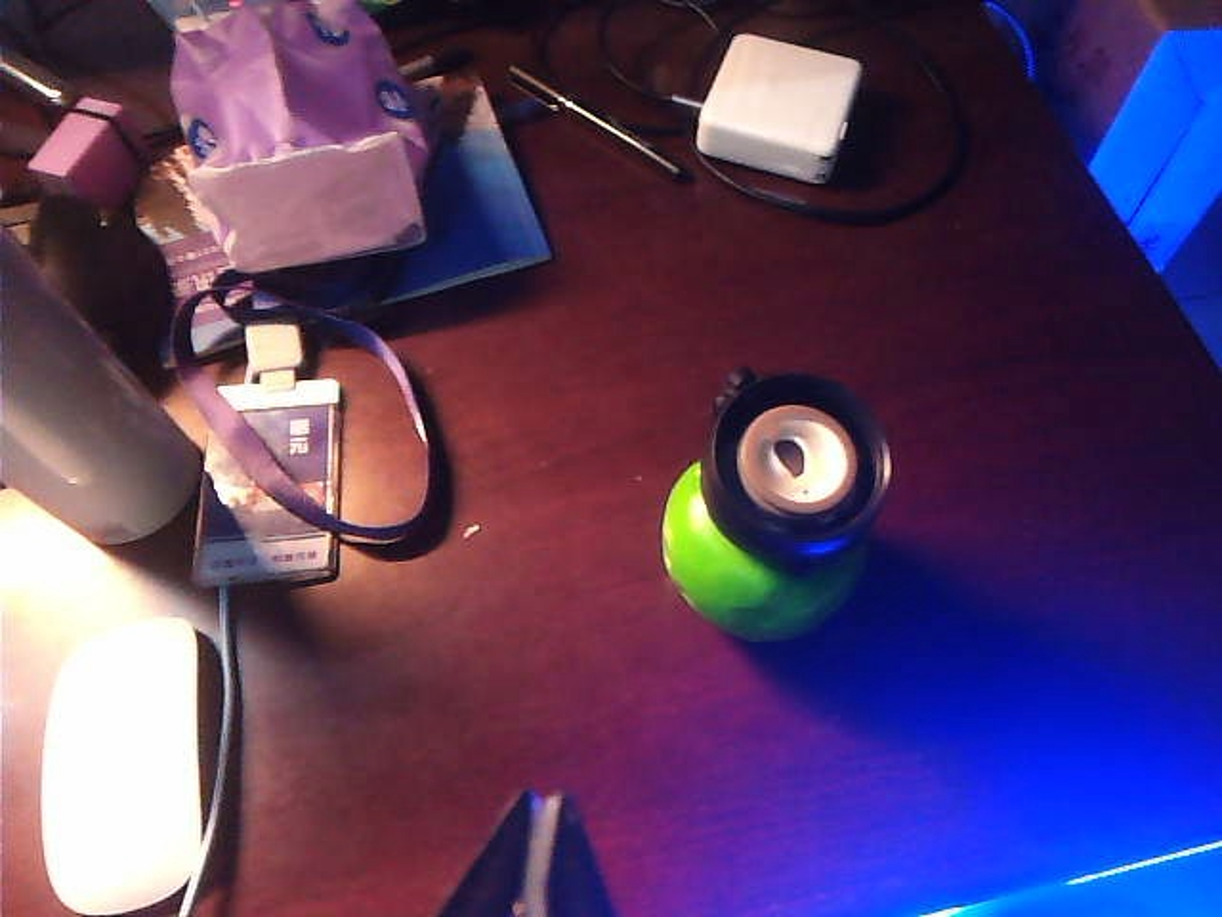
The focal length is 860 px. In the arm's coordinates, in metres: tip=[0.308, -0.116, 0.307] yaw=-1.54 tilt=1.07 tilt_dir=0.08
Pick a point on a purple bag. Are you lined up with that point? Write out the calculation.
Purple bag: pixel (308, 132)
Spot straight below the gripper: below the image
Error right in the image ~ -0.153 m
Error up in the image ~ 0.316 m
Image right, in the arm's axes = (cos(yaw), sin(yaw)) = (cos(-1.54), sin(-1.54)) = (0.031, -1.000)
Image up, in the arm's axes = (-sin(yaw), cos(yaw)) = (1.000, 0.031)
Move = error right * image right + error up * image up = -0.153 * (0.031, -1.000) + 0.316 * (1.000, 0.031) = (0.311, 0.163) m
Target = tip + move = (0.308, -0.116) + (0.311, 0.163) = (0.619, 0.047) m
Length of the move = sqrt(0.311**2 + 0.163**2) = 0.351 m
Lined up (within 0.02 m)? 0.351 >= 0.02, so no
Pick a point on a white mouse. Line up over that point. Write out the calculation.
White mouse: pixel (121, 746)
Spot straight below the gripper: below the image
Error right in the image ~ -0.210 m
Error up in the image ~ 0.066 m
Image right, in the arm's axes = (cos(yaw), sin(yaw)) = (cos(-1.54), sin(-1.54)) = (0.031, -1.000)
Image up, in the arm's axes = (-sin(yaw), cos(yaw)) = (1.000, 0.031)
Move = error right * image right + error up * image up = -0.210 * (0.031, -1.000) + 0.066 * (1.000, 0.031) = (0.059, 0.212) m
Target = tip + move = (0.308, -0.116) + (0.059, 0.212) = (0.367, 0.096) m
Length of the move = sqrt(0.059**2 + 0.212**2) = 0.220 m
Lined up already (within 0.02 m)? 0.220 >= 0.02, so no
